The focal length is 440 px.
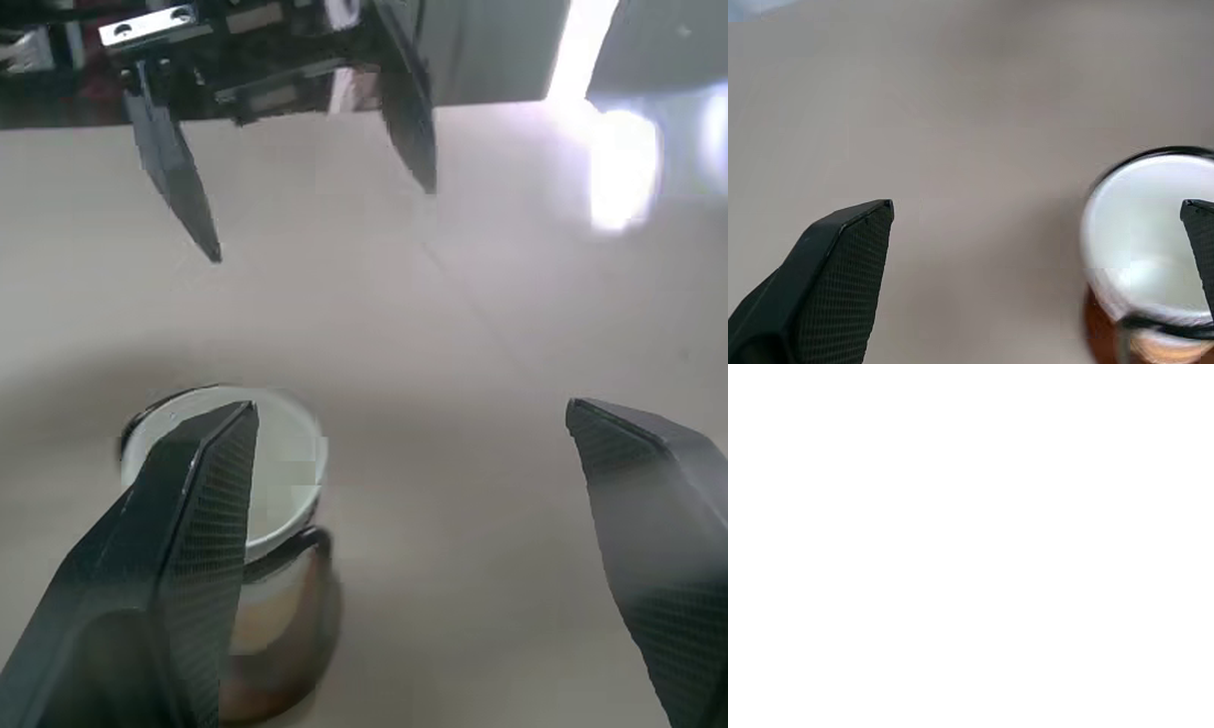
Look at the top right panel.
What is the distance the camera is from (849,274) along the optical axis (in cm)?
7.6

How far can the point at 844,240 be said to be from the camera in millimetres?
76

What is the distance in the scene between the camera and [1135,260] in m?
0.223

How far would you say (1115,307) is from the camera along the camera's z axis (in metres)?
0.185

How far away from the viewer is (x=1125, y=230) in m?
0.219

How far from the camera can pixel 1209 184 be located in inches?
7.80

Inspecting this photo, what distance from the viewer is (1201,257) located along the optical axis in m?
0.095

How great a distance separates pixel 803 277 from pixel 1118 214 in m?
0.180

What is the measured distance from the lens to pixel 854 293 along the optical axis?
0.258 ft

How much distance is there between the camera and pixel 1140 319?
171mm

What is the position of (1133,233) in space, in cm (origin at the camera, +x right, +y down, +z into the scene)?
(8.4, 2.7, 22.1)

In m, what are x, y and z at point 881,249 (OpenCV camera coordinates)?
(-0.020, 0.015, 0.097)

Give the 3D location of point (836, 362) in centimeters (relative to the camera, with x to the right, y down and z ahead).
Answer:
(-2.2, 2.9, 7.1)
